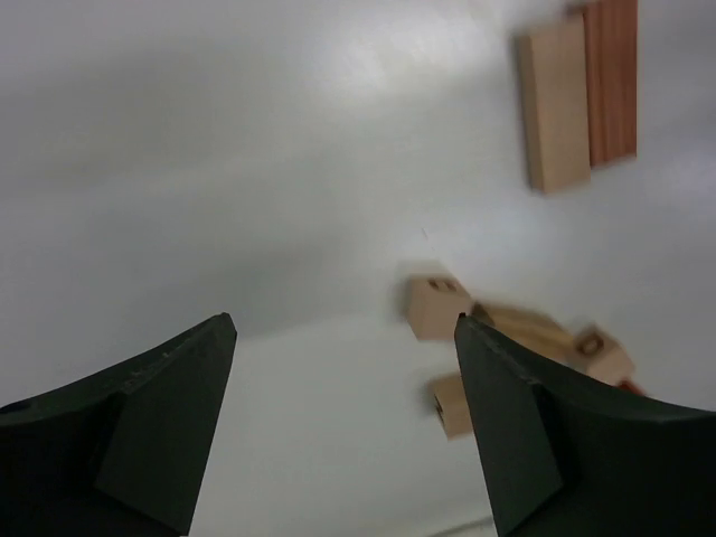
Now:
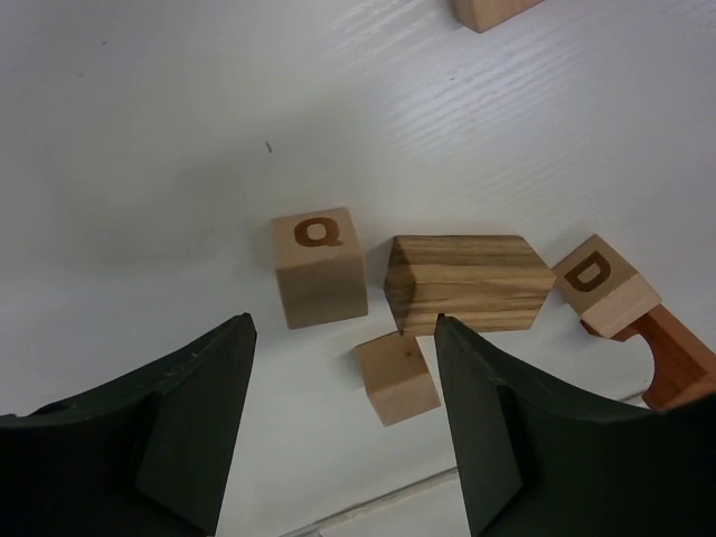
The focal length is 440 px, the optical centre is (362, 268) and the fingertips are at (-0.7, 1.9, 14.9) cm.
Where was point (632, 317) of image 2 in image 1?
[617, 378]
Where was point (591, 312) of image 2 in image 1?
[592, 370]
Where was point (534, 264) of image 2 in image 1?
[559, 330]
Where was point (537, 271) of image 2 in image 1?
[562, 333]
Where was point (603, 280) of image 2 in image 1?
[598, 350]
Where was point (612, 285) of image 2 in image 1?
[604, 355]
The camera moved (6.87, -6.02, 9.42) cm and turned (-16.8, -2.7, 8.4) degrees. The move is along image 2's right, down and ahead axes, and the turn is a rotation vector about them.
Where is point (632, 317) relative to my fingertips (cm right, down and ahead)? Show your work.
In image 1: (617, 378)
Lens distortion: small
With the camera's turn undone = (617, 378) rotated by (16.8, 2.7, -8.4) degrees = (645, 208)
Parallax in y = 208 - 317 = -109 px
Pixels from centre = 208 - 268 = -60 px
Depth = (focal length · move down - pixels from centre · move ahead) / parallax = (440 · (-6.02) - (-60) · 9.42) / (-109) = (-2648.8 - (-565.2)) / (-109) = -2083.6 / (-109) = 19.1 cm
Right of the camera ≈ 11.9 cm
Down from the camera ≈ 2.1 cm
Offset = (right, down, depth) - fingertips = (11.9, 2.1, 19.1) - (-0.7, 1.9, 14.9) = (12.6, 0.2, 4.2) cm
Between the fingers? no
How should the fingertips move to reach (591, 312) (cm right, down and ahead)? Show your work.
In image 1: (592, 370)
Lens distortion: small
With the camera's turn undone = (592, 370) rotated by (16.8, 2.7, -8.4) degrees = (619, 204)
Parallax in y = 204 - 312 = -108 px
Pixels from centre = 204 - 268 = -64 px
Depth = (focal length · move down - pixels from centre · move ahead) / parallax = (440 · (-6.02) - (-64) · 9.42) / (-108) = (-2648.8 - (-602.88)) / (-108) = -2045.92 / (-108) = 18.9 cm
Right of the camera = (x - centre x) · depth / focal length = (591 - 362) · 18.9 / 440 = 9.8 cm
Down from the camera = (y - centre y) · depth / focal length = (312 - 268) · 18.9 / 440 = 1.9 cm
Offset = (right, down, depth) - fingertips = (9.8, 1.9, 18.9) - (-0.7, 1.9, 14.9) = (10.5, 0.0, 4.0) cm
Between the fingers? no
